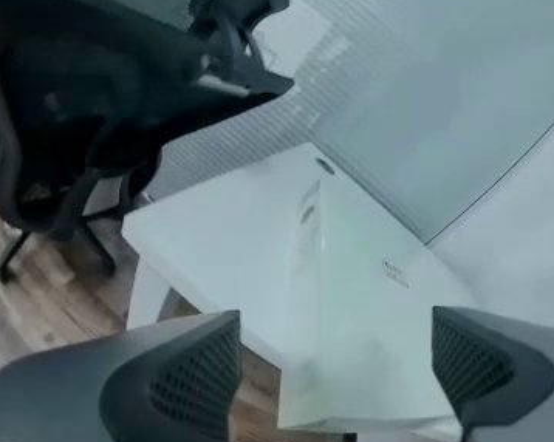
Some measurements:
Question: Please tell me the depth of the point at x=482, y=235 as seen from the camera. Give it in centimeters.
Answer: About 61 centimeters.

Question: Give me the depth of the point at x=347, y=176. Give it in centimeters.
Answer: About 69 centimeters.

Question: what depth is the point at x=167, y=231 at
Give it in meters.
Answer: About 0.22 meters.

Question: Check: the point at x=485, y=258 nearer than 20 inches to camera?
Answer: No.

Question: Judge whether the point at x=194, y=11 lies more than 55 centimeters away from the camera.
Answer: No.

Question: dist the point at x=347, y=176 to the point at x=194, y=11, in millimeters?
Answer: About 577 millimeters.

